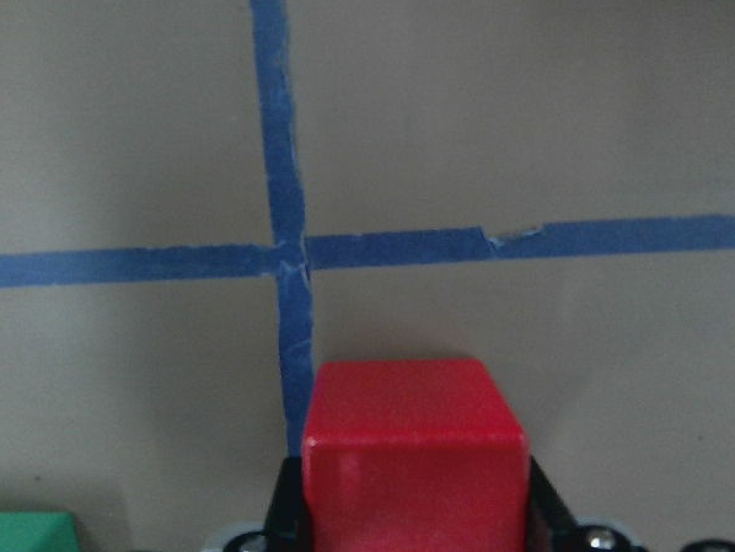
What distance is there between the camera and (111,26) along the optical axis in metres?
0.148

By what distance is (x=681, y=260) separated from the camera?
6.31 inches

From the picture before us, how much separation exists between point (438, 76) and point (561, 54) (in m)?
0.032

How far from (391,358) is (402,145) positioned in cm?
6.2

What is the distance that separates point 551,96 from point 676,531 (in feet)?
0.469

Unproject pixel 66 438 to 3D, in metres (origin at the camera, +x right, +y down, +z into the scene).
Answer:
(-0.096, 0.052, 0.179)

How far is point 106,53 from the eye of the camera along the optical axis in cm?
15.0

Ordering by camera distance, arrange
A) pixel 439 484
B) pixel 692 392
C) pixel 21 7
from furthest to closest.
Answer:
pixel 692 392 → pixel 21 7 → pixel 439 484

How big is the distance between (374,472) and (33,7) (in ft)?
0.475

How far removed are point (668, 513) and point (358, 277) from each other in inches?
4.92

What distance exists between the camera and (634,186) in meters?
0.155

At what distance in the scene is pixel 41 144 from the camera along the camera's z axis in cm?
15.7

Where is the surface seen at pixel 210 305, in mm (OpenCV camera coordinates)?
(-46, 9, 167)

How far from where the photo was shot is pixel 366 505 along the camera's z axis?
0.123 meters

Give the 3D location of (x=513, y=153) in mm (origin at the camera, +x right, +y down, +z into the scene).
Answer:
(39, -33, 154)

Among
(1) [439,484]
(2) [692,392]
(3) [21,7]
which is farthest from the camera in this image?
(2) [692,392]

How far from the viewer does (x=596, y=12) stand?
145mm

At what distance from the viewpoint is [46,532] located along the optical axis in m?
0.175

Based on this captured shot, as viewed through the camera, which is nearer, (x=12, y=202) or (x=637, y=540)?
(x=12, y=202)

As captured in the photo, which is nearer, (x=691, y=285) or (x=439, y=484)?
(x=439, y=484)

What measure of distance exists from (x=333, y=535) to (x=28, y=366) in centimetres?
11.2

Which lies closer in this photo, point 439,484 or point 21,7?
point 439,484

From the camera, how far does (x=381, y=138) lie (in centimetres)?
15.4
